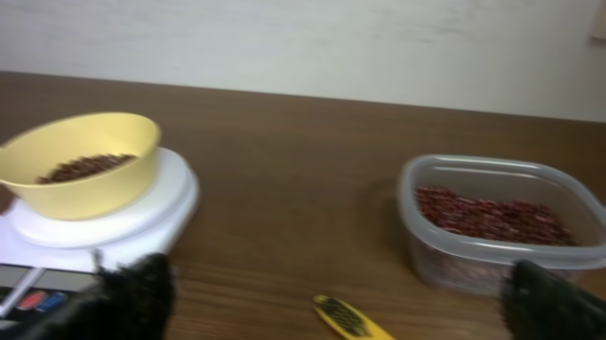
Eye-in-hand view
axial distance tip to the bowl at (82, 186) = 15.1 cm
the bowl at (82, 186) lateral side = left
